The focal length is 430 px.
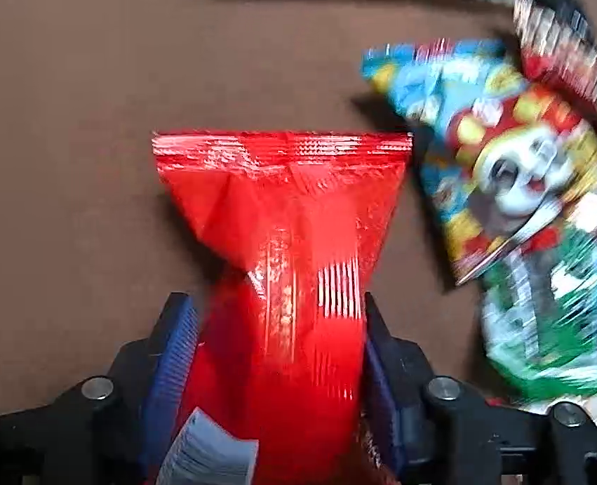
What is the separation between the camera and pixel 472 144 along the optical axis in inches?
5.67

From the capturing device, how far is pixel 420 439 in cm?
6.7

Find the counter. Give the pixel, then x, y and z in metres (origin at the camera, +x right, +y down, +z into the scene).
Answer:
(3, 168), at (-0.095, -0.022, 0.116)

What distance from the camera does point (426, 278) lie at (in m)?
0.144

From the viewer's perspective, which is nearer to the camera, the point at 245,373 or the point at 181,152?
the point at 245,373

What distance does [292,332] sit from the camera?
91 millimetres

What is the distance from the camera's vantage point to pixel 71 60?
13.6cm

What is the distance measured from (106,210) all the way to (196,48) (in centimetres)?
7.4

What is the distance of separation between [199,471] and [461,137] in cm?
13.2

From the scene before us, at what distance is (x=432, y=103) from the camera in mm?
147

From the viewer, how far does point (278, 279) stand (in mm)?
94

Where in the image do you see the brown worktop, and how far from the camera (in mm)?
(17, 111), 123 mm

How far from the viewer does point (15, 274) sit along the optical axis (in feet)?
0.353

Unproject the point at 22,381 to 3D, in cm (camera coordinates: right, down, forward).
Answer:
(-7.5, 4.1, 9.9)

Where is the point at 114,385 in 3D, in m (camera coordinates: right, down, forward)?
(-0.034, 0.028, 0.074)

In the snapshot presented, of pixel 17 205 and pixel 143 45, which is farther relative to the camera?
pixel 143 45

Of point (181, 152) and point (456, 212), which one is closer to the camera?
point (181, 152)

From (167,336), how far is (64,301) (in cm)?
4.2

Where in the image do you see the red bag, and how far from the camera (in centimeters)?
[283,294], 9.3 centimeters
